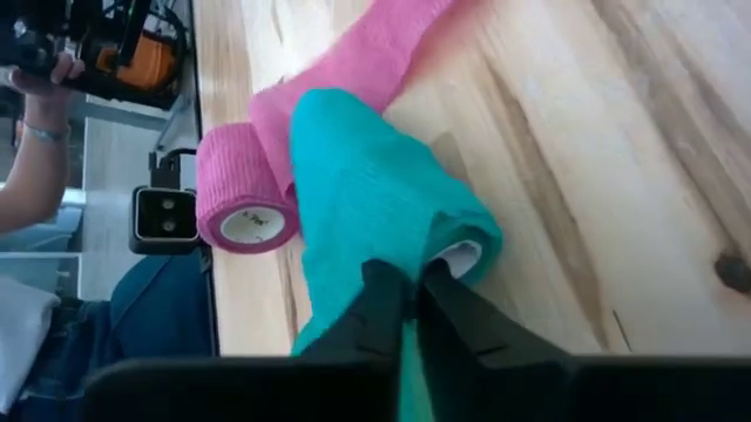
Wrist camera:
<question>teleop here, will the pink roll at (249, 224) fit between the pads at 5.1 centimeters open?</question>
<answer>Yes.</answer>
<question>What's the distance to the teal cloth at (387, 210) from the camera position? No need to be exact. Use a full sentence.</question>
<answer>The range from the camera to the teal cloth at (387, 210) is 10 centimeters.</answer>
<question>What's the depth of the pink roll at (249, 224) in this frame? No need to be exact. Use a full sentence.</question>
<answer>From the viewpoint of this photo, the pink roll at (249, 224) is 17 centimeters away.</answer>
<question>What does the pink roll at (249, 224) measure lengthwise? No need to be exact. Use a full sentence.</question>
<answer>At its longest, the pink roll at (249, 224) measures roughly 6 centimeters.</answer>
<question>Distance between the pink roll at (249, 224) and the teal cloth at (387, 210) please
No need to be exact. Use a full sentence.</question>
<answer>The 3D distance between the pink roll at (249, 224) and the teal cloth at (387, 210) comes to 9 centimeters.</answer>
